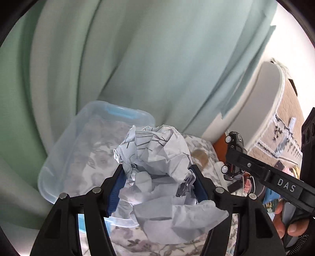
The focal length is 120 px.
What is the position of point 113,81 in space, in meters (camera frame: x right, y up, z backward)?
(-0.160, 0.196, -0.400)

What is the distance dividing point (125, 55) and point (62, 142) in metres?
0.330

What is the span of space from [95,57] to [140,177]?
38.6 centimetres

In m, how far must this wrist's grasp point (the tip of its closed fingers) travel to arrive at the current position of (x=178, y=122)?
0.460

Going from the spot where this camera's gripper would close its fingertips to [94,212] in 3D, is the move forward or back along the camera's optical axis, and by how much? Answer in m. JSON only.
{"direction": "back", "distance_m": 0.075}

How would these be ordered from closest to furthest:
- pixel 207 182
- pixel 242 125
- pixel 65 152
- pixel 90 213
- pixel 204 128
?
1. pixel 90 213
2. pixel 207 182
3. pixel 65 152
4. pixel 242 125
5. pixel 204 128

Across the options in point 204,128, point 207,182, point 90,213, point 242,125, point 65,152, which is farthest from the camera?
point 204,128

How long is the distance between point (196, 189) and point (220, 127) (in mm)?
599

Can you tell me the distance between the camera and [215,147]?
0.616 m

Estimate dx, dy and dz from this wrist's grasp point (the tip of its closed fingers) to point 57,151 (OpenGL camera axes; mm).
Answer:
(-226, -6, -77)

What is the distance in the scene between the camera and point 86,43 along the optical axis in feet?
0.787

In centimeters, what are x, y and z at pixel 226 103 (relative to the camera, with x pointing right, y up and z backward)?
(29.4, 12.7, -43.8)

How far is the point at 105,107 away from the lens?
0.358m

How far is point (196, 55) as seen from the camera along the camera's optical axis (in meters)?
0.341

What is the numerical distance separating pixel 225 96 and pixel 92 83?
1.736 feet

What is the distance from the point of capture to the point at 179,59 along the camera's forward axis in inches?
14.19

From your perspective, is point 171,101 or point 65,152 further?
point 171,101

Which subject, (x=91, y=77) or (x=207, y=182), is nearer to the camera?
(x=207, y=182)

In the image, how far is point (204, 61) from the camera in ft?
1.150

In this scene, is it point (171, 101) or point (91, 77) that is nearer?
point (91, 77)

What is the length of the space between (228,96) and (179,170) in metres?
0.477

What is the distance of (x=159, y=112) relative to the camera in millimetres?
530

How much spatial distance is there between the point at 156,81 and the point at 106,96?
0.210m

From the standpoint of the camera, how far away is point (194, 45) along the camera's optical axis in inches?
12.55

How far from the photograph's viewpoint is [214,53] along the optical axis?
320 mm

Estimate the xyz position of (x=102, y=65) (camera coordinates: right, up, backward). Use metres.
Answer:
(-0.179, 0.227, -0.326)

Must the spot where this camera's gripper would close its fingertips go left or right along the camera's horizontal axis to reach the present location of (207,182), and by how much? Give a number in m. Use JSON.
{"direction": "right", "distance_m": 0.042}
